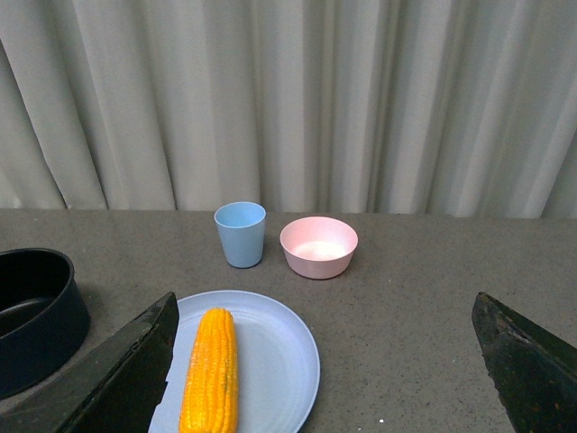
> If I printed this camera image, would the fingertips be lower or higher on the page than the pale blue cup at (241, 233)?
lower
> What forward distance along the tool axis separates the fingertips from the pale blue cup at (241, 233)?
about 0.364 meters
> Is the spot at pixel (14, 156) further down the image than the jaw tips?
no
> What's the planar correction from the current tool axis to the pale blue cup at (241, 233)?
0.078 meters left, 0.205 meters down
